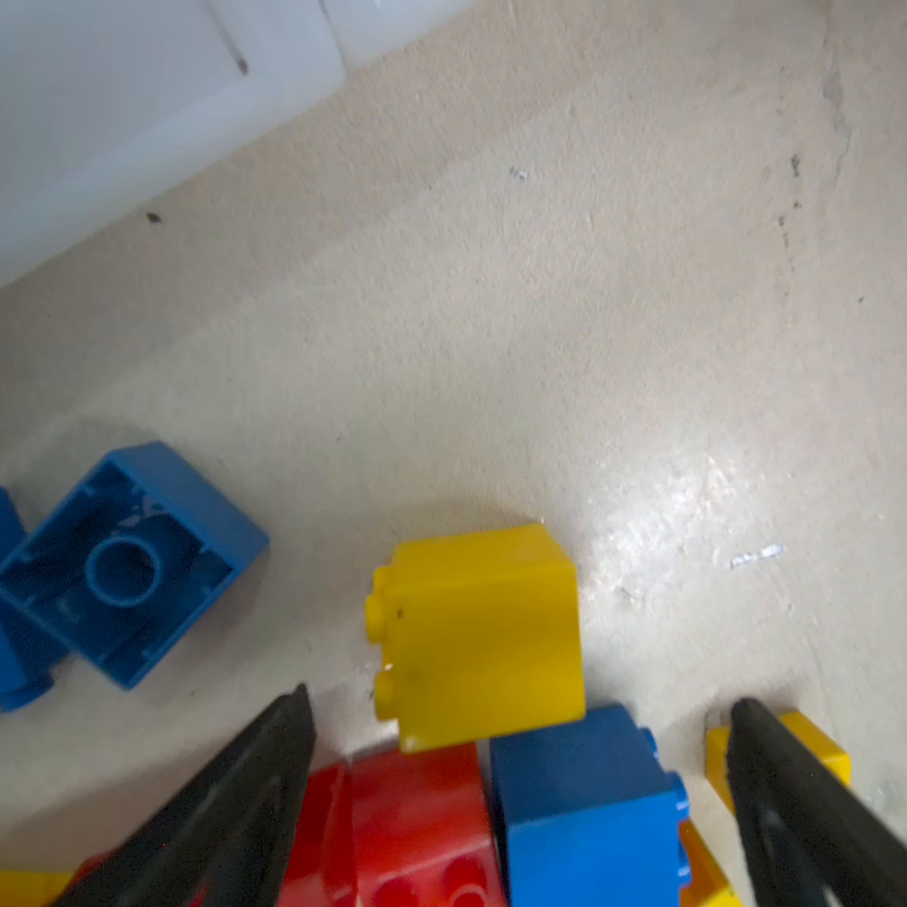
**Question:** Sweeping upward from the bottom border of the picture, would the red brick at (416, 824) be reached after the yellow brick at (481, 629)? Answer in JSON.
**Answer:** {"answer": "no"}

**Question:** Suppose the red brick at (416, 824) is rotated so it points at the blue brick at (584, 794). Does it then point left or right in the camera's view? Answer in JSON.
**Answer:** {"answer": "right"}

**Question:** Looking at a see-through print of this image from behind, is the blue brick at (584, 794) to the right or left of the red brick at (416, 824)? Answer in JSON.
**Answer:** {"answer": "left"}

